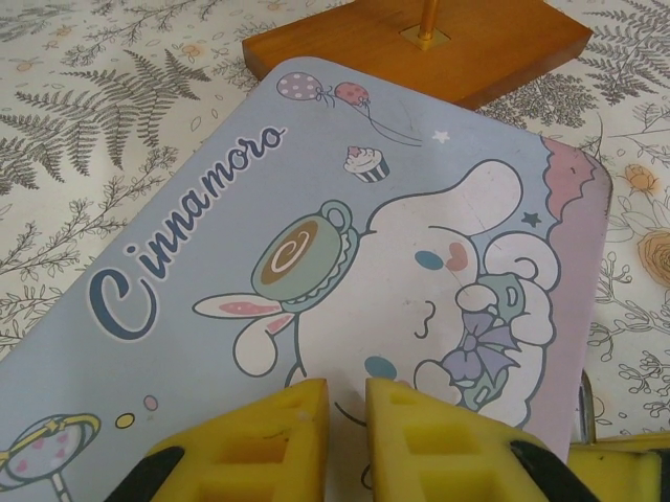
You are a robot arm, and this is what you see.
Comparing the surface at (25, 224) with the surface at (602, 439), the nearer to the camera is the surface at (602, 439).
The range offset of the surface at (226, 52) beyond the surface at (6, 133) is 46mm.
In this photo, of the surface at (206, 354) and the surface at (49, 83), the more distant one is the surface at (49, 83).
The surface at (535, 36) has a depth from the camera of 276mm.
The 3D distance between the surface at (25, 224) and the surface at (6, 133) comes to 73mm.
